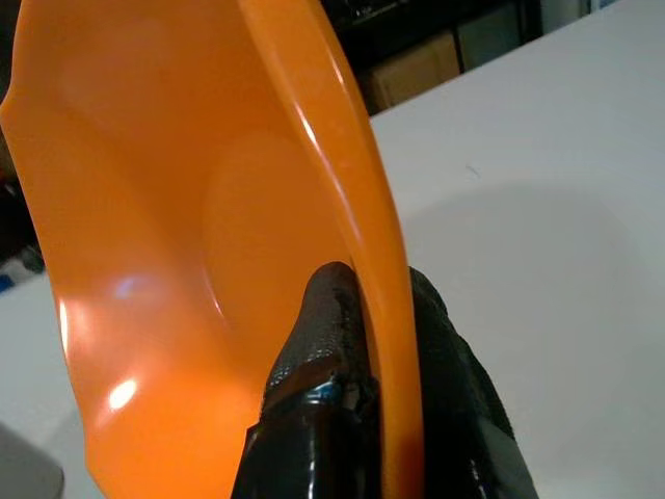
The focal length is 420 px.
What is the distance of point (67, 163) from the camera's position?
0.165 m

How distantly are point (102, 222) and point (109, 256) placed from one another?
0.015 m

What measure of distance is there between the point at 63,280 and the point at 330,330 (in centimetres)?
16.0

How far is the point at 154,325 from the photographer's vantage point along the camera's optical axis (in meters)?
0.182

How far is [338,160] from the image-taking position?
5.9 cm

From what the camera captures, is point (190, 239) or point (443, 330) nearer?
point (443, 330)

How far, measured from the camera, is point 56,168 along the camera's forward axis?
0.166m

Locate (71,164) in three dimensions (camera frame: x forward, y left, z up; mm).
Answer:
(165, 103, 32)

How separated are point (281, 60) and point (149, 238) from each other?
13.8cm

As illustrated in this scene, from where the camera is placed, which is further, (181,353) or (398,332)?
(181,353)

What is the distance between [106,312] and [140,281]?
0.066 ft

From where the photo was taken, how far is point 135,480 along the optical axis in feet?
0.527

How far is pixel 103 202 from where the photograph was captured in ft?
0.562

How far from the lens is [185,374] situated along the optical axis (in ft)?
0.587

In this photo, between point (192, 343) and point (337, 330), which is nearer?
point (337, 330)

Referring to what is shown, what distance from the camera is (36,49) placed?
0.436 ft

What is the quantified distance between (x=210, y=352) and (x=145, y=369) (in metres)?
0.029

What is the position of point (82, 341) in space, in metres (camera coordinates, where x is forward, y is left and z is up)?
(0.179, 0.107, -0.041)

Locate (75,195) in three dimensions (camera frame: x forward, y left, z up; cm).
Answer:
(17.0, 10.4, 2.0)

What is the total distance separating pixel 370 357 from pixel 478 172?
0.344 meters

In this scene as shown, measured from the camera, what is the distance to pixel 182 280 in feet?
0.594
